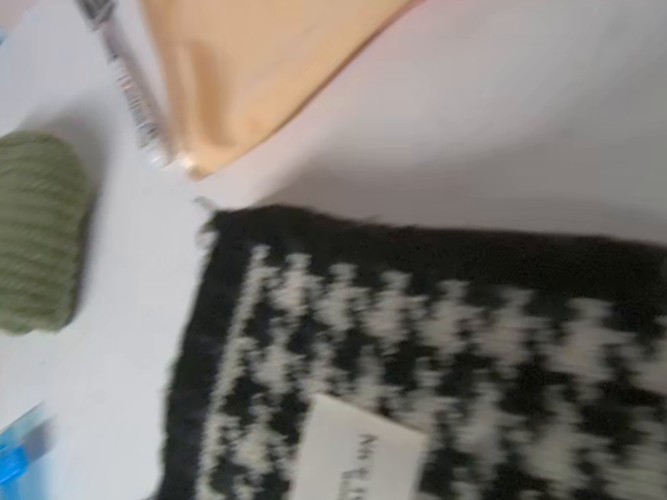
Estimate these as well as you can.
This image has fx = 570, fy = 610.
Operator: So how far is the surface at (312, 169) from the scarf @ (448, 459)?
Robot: 0.143m
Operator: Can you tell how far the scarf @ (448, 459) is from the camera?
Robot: 0.159m
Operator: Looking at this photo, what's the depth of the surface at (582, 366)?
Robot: 0.153m
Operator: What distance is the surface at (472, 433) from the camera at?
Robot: 0.159m
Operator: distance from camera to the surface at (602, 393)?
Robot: 0.149m
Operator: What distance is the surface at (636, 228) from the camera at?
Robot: 0.198m
